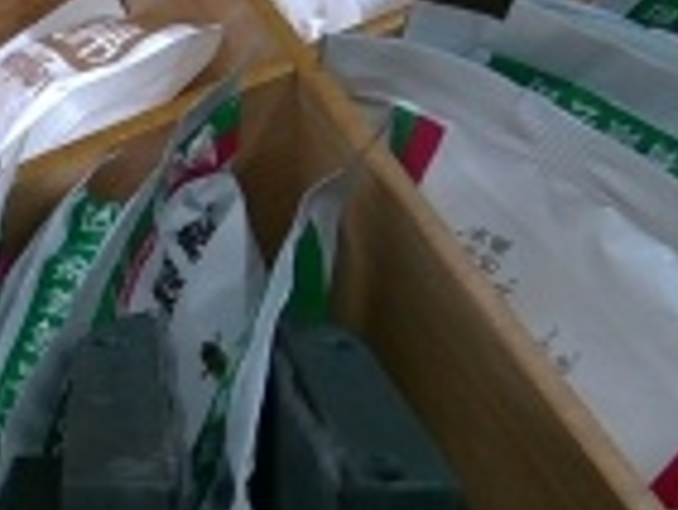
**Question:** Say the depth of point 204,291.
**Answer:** 11.8 centimetres

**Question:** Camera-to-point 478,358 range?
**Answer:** 11.4 centimetres

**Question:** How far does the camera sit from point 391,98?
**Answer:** 13.5 centimetres

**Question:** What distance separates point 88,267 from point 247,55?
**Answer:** 5.9 centimetres

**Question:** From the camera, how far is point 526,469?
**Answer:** 11.3 centimetres

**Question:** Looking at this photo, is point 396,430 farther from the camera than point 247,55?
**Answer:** no

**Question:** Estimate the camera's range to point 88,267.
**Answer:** 8.9 centimetres

